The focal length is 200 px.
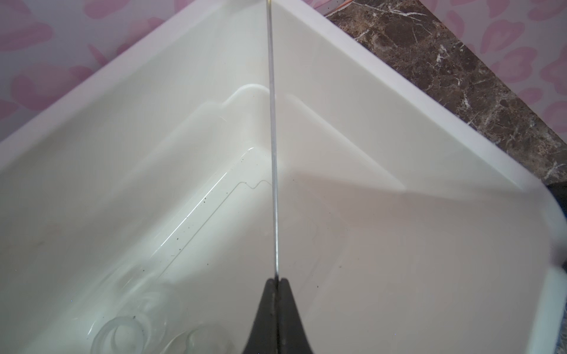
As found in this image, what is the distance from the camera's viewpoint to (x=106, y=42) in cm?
21.9

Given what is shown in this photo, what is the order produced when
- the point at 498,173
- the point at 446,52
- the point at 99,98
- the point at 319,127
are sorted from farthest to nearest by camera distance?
the point at 446,52 → the point at 319,127 → the point at 498,173 → the point at 99,98

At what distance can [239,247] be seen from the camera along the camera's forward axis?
0.790ft

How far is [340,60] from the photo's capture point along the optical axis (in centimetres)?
13.2

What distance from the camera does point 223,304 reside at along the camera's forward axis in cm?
22.3

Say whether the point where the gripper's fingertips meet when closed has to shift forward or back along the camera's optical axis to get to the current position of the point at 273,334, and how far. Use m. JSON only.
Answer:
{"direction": "back", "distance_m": 0.031}

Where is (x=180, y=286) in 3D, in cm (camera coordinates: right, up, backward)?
(-10.7, -11.5, -22.3)

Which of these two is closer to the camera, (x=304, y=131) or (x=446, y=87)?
(x=304, y=131)

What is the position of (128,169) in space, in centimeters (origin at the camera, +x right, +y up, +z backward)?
(-9.8, 0.4, -13.2)

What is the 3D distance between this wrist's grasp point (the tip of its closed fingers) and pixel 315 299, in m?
0.170

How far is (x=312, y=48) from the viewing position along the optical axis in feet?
0.450

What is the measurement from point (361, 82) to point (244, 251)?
0.203 metres

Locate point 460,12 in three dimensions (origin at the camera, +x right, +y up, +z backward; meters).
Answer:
(0.391, 0.324, -0.420)

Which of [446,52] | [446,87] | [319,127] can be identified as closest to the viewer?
[319,127]

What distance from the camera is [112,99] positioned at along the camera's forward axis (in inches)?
3.87

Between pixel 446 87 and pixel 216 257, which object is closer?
pixel 216 257

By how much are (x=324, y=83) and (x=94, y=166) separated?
15.6cm

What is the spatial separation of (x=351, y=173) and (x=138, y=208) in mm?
196

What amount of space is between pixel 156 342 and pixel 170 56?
25.2 cm

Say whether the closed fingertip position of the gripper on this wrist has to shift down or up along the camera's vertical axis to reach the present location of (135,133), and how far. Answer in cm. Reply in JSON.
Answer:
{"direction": "up", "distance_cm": 7.5}

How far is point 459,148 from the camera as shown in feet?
0.406

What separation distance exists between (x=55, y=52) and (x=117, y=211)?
182mm

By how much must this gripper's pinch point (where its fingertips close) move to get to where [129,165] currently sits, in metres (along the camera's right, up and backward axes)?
(-0.095, 0.058, -0.036)

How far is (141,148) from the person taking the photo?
0.129 m

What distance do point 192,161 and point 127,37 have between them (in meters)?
0.170

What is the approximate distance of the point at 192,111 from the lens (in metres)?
0.147

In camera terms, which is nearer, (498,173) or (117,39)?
(498,173)
